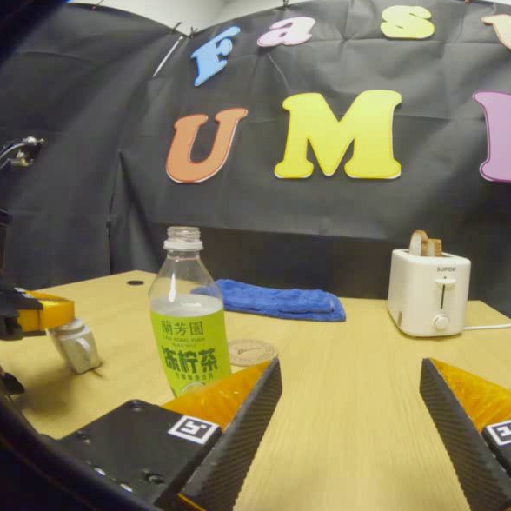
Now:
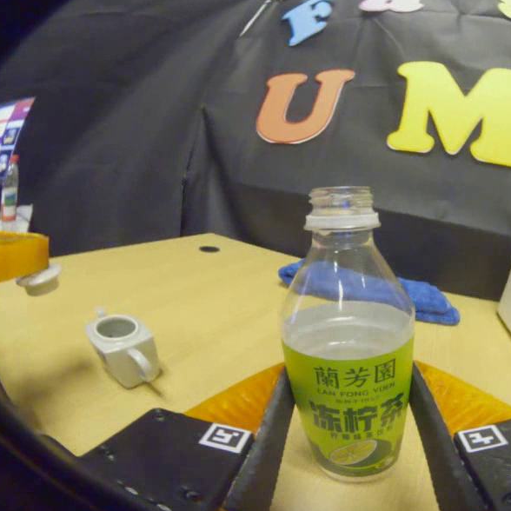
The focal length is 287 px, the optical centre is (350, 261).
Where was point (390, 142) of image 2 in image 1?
[277, 172]
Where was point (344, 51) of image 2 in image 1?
[240, 89]
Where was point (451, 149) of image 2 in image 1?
[328, 171]
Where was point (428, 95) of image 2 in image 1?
[307, 124]
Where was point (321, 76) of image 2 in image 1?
[219, 116]
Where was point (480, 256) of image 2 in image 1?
[365, 261]
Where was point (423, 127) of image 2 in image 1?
[303, 154]
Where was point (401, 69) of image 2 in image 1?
[284, 103]
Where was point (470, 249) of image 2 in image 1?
[355, 257]
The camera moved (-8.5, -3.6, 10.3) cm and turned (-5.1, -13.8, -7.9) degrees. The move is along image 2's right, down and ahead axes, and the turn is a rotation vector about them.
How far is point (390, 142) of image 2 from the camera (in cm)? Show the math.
Same point in image 1: (277, 172)
Lens distortion: too large to triangulate
Depth ~ 68.0 cm
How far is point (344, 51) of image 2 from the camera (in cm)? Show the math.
Same point in image 1: (240, 89)
Lens distortion: too large to triangulate
Depth ~ 66.8 cm
